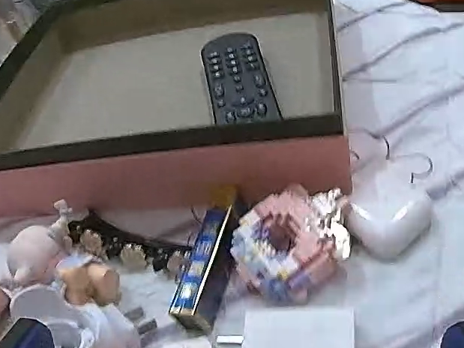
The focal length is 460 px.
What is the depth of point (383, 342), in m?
0.198
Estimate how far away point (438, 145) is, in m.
0.264
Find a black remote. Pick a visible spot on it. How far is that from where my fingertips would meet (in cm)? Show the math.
Where the fingertips would meet: pixel (247, 322), depth ≈ 12.9 cm
Black remote: pixel (234, 67), depth ≈ 32.8 cm
Ahead = object depth − fingertip depth = 32.8 − 12.9 = 19.9 cm
Right of the fingertips ≈ -0.8 cm
Down from the fingertips ≈ -12.9 cm
Straight-line distance = √(ahead² + right² + down²) = √(19.9² + (-0.8)² + (-12.9)²) = 23.7 cm
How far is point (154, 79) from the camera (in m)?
0.374
